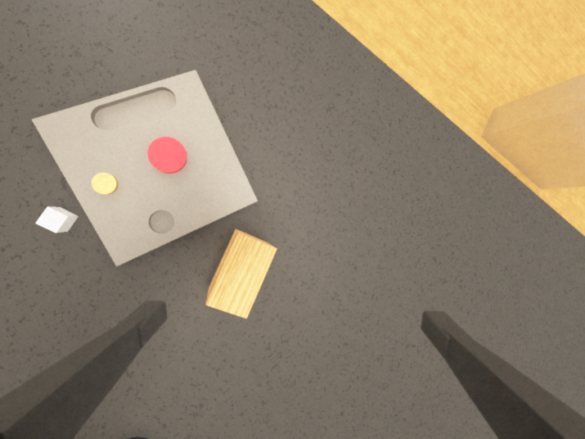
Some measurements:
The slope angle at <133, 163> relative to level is 0°.
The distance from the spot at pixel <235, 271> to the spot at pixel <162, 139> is 206 mm.
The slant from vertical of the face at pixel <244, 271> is 90°.
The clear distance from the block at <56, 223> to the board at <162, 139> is 13 mm.
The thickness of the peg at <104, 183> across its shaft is 28 mm.
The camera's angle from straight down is 16°.
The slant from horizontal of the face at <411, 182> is 0°.
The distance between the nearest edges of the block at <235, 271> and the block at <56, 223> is 196 mm.
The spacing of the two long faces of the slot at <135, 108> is 33 mm.
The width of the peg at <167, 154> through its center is 49 mm.
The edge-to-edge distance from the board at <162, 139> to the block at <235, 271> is 25 mm.
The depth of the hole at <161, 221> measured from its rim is 8 mm.
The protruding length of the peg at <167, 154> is 9 mm.
